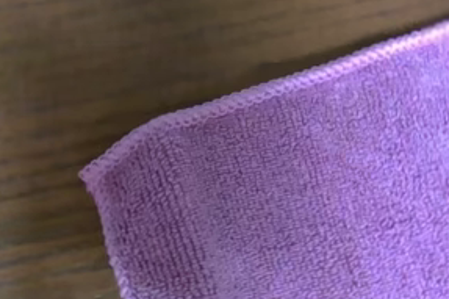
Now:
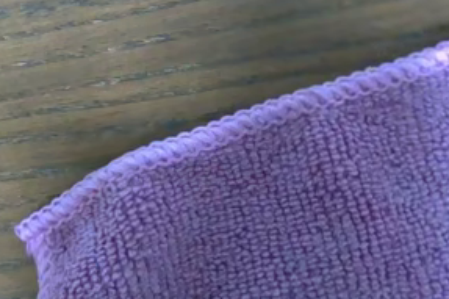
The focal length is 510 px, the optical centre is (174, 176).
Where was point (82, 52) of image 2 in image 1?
out of view
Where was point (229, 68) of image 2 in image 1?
out of view
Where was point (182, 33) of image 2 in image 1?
out of view
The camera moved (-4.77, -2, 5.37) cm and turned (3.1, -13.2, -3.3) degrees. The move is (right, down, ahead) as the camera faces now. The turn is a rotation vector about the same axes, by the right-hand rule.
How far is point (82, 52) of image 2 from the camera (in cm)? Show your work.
In image 1: out of view, so can't triangulate
Depth: about 11.1 cm
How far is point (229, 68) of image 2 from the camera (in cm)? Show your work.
In image 1: out of view, so can't triangulate
Depth: about 10.7 cm
